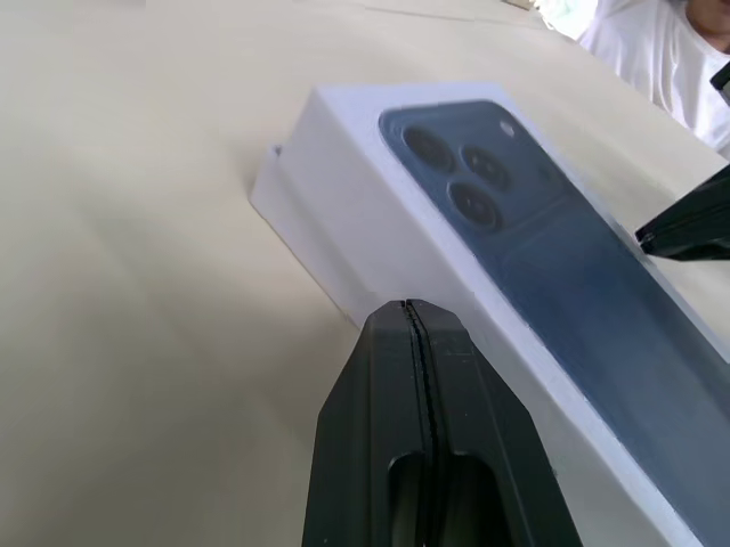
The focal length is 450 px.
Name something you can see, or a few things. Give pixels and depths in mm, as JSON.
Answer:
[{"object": "white box", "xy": [274, 188], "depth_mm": 127}]

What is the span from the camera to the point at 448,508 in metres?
0.061

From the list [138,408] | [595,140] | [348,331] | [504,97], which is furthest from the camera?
[595,140]

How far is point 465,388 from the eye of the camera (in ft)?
0.217

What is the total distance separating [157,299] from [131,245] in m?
0.017

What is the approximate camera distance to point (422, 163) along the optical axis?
0.360ft

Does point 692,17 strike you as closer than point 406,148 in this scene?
No

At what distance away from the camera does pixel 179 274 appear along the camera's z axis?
110mm

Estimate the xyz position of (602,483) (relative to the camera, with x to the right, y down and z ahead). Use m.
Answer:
(0.047, 0.041, 0.087)

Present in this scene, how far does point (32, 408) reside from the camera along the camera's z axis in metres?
0.081

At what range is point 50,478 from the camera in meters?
0.077

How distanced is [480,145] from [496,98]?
1.47 inches

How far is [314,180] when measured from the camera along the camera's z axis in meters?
0.115

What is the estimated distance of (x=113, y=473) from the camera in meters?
0.081

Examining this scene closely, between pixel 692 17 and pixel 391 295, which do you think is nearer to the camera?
pixel 391 295

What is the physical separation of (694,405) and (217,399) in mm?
121

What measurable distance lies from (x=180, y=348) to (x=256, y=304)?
0.072 ft

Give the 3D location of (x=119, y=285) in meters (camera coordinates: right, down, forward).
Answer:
(-0.056, 0.002, 0.102)
